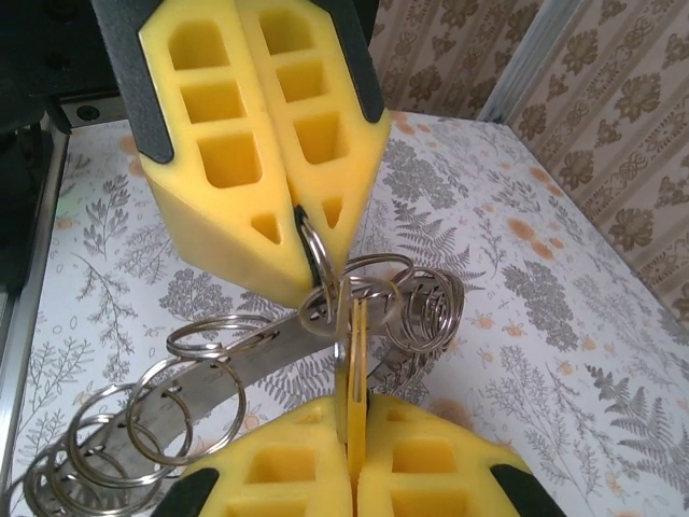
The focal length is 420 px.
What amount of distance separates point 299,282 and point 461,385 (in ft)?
1.125

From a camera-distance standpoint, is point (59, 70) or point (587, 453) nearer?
point (59, 70)

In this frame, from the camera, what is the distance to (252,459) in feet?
0.216

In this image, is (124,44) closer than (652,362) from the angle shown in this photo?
Yes

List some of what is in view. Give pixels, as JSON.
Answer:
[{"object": "keyring", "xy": [270, 349]}, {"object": "brass-gold key", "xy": [354, 345]}]

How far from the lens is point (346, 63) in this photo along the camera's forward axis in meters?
0.089

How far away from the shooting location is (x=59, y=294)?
1.083 feet

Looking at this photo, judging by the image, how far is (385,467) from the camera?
0.205ft

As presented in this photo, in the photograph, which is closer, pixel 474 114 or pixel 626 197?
pixel 626 197

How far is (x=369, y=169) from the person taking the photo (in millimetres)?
88

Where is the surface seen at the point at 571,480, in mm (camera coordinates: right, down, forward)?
(190, 190, 354)

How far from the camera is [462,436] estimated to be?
71 mm

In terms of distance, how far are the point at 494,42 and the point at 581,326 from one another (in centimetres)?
54.1

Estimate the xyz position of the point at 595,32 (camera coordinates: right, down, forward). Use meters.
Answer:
(0.407, -0.369, 0.681)

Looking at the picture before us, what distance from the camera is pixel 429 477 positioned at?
0.060 m

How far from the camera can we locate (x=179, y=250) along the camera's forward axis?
93 millimetres

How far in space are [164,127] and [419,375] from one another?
34.4cm

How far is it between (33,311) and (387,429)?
346 millimetres
